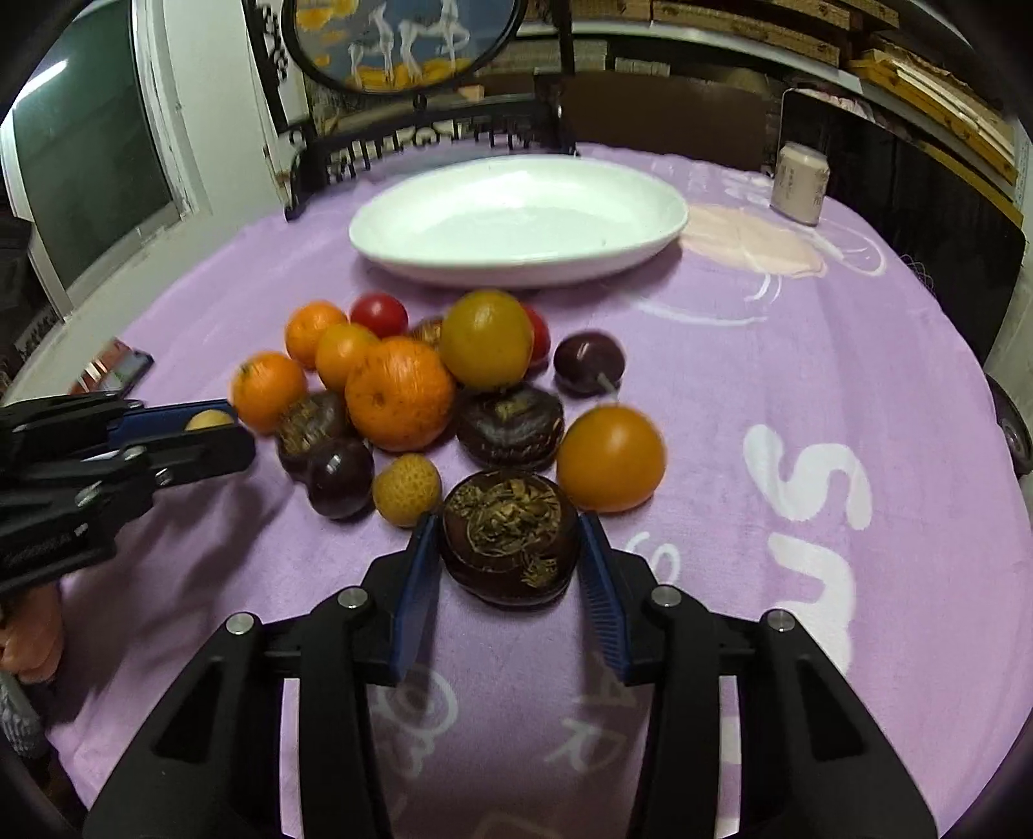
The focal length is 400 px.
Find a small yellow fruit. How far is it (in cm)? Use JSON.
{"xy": [407, 490], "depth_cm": 12.9}
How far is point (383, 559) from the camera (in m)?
0.094
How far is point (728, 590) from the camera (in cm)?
11.2
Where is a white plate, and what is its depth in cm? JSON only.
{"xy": [521, 219], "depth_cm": 29.5}
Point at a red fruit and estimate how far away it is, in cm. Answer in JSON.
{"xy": [378, 313], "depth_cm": 19.2}
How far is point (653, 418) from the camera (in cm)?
16.3
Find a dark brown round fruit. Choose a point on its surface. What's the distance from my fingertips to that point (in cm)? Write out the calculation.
Where the fingertips would meet: at (514, 530), depth ≈ 12.9 cm
Dark brown round fruit: at (589, 359), depth ≈ 16.2 cm
Ahead = object depth − fingertip depth = 16.2 − 12.9 = 3.3 cm
Right of the fingertips ≈ 3.1 cm
Down from the fingertips ≈ -6.2 cm
Straight-line distance = √(ahead² + right² + down²) = √(3.3² + 3.1² + (-6.2)²) = 7.7 cm
